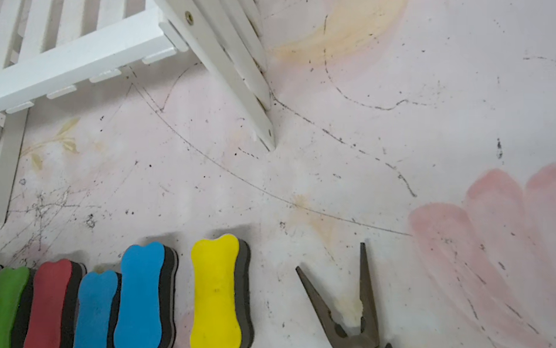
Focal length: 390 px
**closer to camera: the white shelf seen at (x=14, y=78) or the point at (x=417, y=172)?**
the white shelf seen at (x=14, y=78)

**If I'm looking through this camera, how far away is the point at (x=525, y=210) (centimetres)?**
~24.2 centimetres

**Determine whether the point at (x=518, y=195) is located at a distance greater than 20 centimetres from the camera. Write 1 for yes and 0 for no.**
1

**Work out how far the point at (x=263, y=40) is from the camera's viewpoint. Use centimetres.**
~35.1 centimetres

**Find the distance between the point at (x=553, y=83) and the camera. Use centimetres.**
~26.0 centimetres

